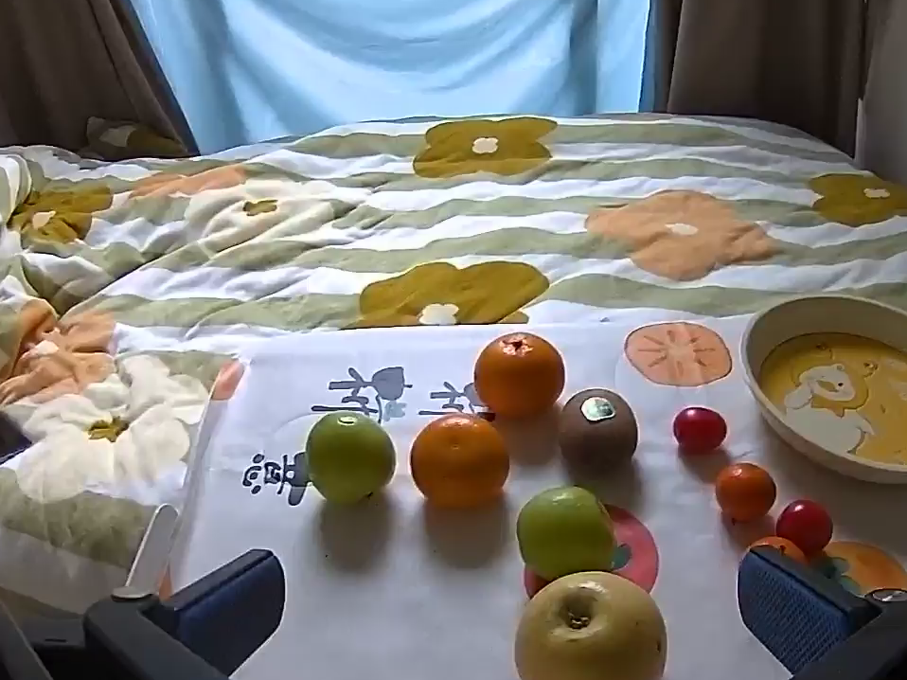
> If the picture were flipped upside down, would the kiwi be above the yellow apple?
no
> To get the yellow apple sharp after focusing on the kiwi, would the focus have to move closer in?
yes
